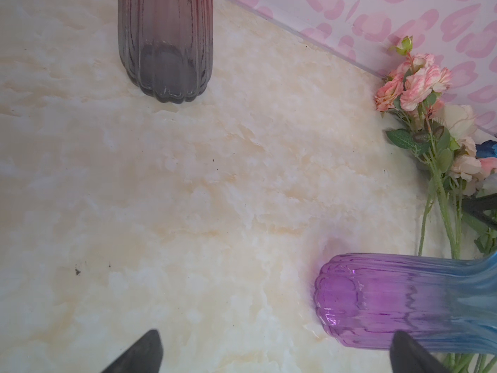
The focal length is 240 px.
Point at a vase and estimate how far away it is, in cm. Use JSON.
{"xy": [163, 24], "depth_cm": 22.6}
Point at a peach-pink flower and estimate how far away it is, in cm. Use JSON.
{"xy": [389, 90], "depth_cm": 46.6}
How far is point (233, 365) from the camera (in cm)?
25.4
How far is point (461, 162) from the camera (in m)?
0.456
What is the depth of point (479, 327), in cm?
15.3
